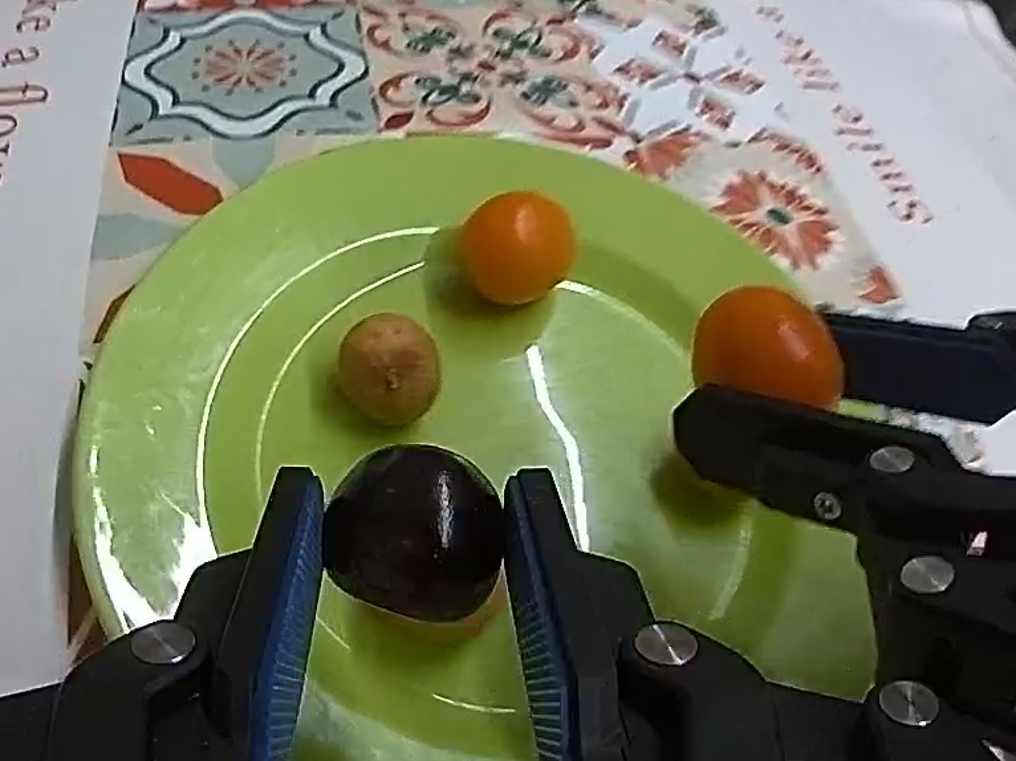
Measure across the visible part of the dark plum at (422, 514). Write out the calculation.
True size: about 2.7 cm
Endpoints: (389, 614), (445, 448)
Size in pixels = sqrt((445 - 389)^2 + (614 - 448)^2) = 175 px
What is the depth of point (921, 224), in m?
0.309
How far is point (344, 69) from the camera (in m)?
0.319
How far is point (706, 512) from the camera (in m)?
0.204
